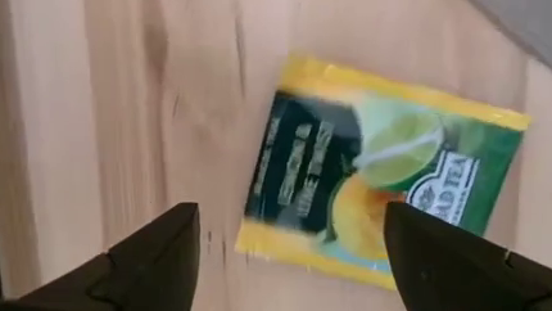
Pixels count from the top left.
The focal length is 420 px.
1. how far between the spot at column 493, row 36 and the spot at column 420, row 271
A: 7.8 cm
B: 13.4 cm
A
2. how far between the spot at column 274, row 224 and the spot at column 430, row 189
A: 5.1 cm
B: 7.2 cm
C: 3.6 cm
A
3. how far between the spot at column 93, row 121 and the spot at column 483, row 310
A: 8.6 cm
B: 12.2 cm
B
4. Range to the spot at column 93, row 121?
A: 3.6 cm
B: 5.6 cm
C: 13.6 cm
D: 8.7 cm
C
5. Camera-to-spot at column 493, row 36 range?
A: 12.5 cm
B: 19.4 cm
A
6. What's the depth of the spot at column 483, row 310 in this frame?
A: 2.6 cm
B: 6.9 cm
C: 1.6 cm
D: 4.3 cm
B
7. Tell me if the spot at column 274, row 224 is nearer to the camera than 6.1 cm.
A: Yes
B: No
B
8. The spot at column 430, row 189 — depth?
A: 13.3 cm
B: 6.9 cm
A
